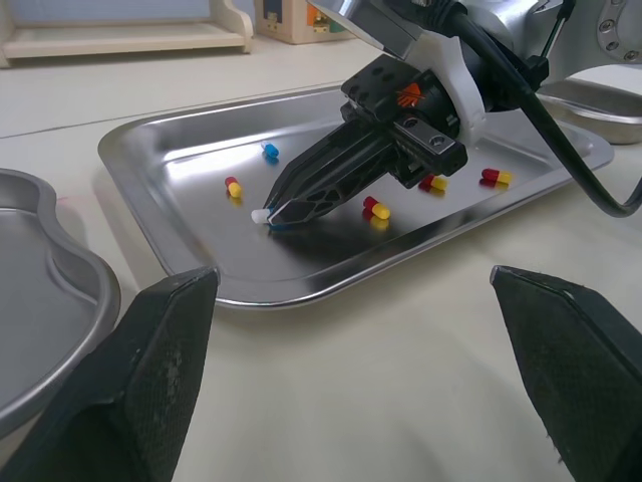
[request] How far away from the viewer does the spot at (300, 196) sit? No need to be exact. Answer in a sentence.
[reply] The spot at (300, 196) appears at a camera distance of 20 cm.
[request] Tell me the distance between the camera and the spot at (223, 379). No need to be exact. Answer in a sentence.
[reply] In this image, the depth of the spot at (223, 379) is roughly 13 cm.
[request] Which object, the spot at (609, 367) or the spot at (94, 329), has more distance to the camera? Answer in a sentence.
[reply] From the camera's viewpoint, the farther of the spot at (609, 367) and the spot at (94, 329) is the spot at (94, 329).
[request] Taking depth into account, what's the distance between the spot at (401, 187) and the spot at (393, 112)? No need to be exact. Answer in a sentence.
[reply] As the crow flies, the spot at (401, 187) to the spot at (393, 112) is 8 cm.
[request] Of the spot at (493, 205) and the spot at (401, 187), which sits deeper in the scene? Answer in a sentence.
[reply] Out of the spot at (493, 205) and the spot at (401, 187), the one further from the camera is the spot at (401, 187).
